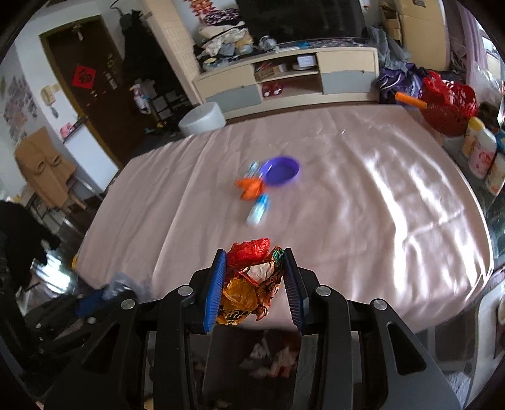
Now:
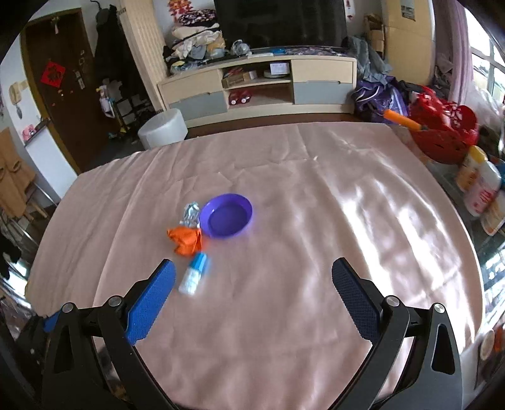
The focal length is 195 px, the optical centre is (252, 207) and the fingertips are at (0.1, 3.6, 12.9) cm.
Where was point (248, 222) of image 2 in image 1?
[296, 174]
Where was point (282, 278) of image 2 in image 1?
[323, 209]
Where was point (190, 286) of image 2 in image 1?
[256, 218]
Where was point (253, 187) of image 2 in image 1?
[297, 153]
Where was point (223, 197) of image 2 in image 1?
[276, 159]
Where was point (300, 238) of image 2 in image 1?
[335, 183]
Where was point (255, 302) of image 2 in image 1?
[305, 225]
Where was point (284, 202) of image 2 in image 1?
[321, 161]
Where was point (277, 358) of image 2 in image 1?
[323, 264]
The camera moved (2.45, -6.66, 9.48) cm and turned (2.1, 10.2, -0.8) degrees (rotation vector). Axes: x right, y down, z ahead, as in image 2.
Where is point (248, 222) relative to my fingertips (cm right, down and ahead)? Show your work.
Match in image 1: (296, 174)
Lens distortion: small
Without the rotation = (296, 174) rotated by (-2.1, -10.2, 0.8) degrees = (261, 182)
Shift in y = 182 - 222 = -40 px
Pixels from centre = 182 - 207 = -25 px
Depth = (focal length × move down - pixels from centre × move ahead) / shift = (195 × (-6.66) - (-25) × 9.48) / (-40) = (-1298.7 - (-237)) / (-40) = -1061.7 / (-40) = 26.5 cm
Right of the camera = (x - centre x) × depth / focal length = (248 - 252) × 26.5 / 195 = -0.5 cm
Down from the camera = (y - centre y) × depth / focal length = (222 - 207) × 26.5 / 195 = 2.0 cm
Offset = (right, down, depth) - fingertips = (-0.5, 2.0, 26.5) - (0.1, 3.6, 12.9) = (-0.6, -1.6, 13.6) cm
If I closed now, would that point be between the fingertips? no
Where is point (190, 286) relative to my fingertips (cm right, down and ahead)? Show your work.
Match in image 1: (256, 218)
Lens distortion: too large to triangulate
Estimated depth ≈ 20.8 cm
Right of the camera ≈ -7.2 cm
Down from the camera ≈ 9.4 cm
Offset = (right, down, depth) - fingertips = (-7.2, 9.4, 20.8) - (0.1, 3.6, 12.9) = (-7.3, 5.8, 7.9) cm
If I closed now, would that point be between the fingertips? no
